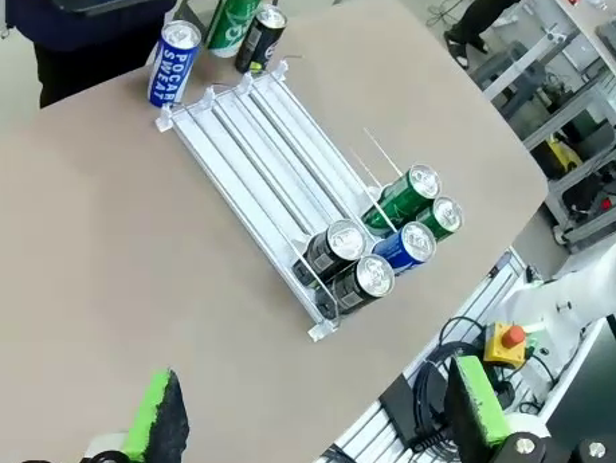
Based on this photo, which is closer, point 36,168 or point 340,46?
point 36,168

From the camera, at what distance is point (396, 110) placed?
2.890 feet

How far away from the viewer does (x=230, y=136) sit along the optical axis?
2.279 ft

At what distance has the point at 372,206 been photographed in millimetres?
720

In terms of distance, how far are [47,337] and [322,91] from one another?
586 millimetres

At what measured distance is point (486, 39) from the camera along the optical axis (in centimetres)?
282.4

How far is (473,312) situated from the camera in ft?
3.172

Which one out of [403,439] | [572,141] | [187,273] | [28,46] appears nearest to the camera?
[187,273]

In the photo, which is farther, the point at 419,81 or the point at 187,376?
the point at 419,81

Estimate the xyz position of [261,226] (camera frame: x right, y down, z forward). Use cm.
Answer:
(-6.3, -0.7, 65.5)

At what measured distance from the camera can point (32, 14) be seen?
0.742 metres

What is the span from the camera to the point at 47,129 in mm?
584

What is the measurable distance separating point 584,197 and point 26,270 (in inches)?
101.45

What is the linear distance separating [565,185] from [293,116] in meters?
2.001

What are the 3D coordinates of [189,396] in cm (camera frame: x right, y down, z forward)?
(-13.8, 19.4, 53.7)

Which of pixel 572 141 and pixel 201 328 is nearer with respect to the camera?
pixel 201 328

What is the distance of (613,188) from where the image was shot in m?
2.199

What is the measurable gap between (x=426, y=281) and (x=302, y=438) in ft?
1.046

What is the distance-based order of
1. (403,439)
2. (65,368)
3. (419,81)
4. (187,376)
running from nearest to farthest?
(65,368)
(187,376)
(403,439)
(419,81)

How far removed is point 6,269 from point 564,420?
104.9 cm

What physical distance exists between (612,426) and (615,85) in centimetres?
150.1

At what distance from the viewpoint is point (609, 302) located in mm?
792

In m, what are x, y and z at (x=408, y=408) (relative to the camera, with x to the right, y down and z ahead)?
(0.180, 0.310, 0.804)
